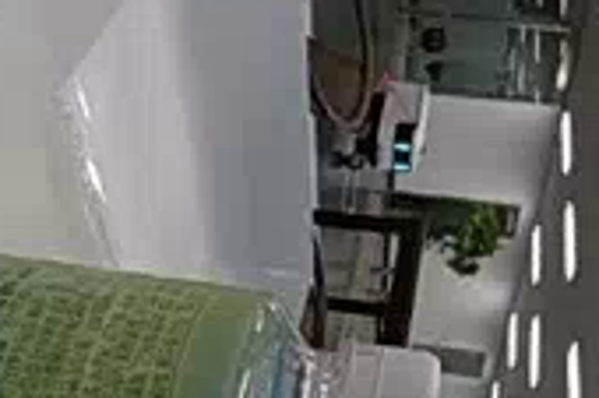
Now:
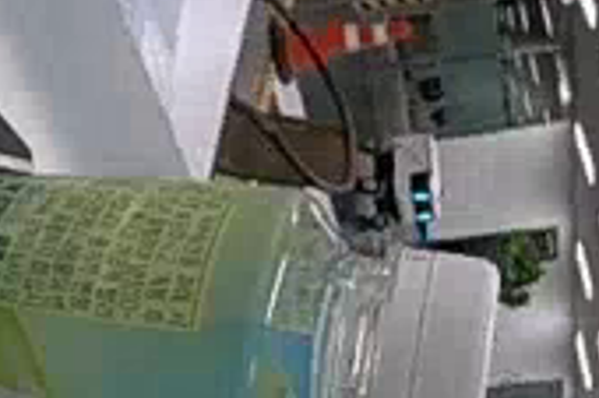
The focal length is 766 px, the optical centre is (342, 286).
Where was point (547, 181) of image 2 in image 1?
[523, 161]
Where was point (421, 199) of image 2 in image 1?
[401, 149]
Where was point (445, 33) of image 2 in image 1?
out of view
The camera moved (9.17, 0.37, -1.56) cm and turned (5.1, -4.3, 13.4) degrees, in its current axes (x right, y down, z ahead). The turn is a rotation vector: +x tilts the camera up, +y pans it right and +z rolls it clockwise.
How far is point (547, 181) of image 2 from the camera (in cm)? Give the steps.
In image 1: (523, 161)
Lens distortion: small
Without the rotation = (523, 161) rotated by (-5.1, 4.3, -13.4) degrees = (555, 183)
Disparity in x = 555 − 547 = 8 px, too small to triangulate
Depth by eye ≈ 894.8 cm
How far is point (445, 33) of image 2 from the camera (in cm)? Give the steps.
In image 1: out of view, so can't triangulate
Depth by eye ≈ 888.3 cm
